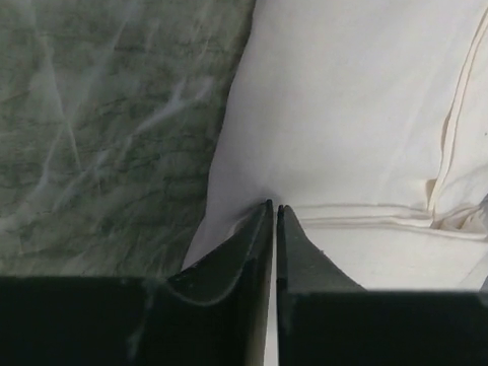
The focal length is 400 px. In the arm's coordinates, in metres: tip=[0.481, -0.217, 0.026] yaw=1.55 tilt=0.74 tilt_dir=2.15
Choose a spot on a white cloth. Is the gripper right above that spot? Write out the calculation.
White cloth: at (417, 49)
Spot straight below the gripper: (267, 206)
Error right in the picture ≈ 0.069 m
Error up in the picture ≈ 0.052 m
Picture right, in the arm's axes = (cos(yaw), sin(yaw)) = (cos(1.55), sin(1.55)) = (0.021, 1.000)
Picture up, in the arm's axes = (-sin(yaw), cos(yaw)) = (-1.000, 0.021)
Move = error right * picture right + error up * picture up = 0.069 * (0.021, 1.000) + 0.052 * (-1.000, 0.021) = (-0.051, 0.070) m
New position = tip + move = (0.481, -0.217) + (-0.051, 0.070) = (0.430, -0.147) m
Distance to move = sqrt((-0.051)^2 + 0.070^2) = 0.087 m
Lined up (within 0.02 m)? 0.087 >= 0.02, so no
